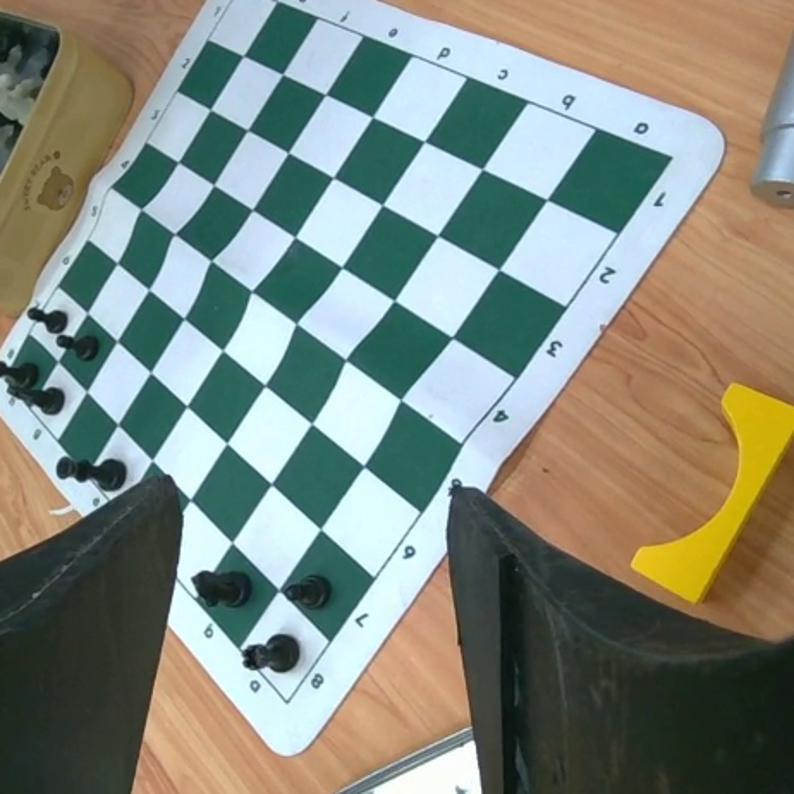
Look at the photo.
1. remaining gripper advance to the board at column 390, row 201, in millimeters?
Roughly 234 mm.
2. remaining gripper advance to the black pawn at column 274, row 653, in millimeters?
Roughly 50 mm.
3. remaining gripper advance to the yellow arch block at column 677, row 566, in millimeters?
Roughly 39 mm.
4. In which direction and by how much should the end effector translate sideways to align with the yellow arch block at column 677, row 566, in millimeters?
Right 123 mm.
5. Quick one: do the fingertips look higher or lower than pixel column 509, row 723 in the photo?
Higher.
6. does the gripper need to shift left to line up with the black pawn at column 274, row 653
Yes.
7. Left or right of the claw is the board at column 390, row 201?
Right.
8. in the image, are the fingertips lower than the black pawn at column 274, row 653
No.
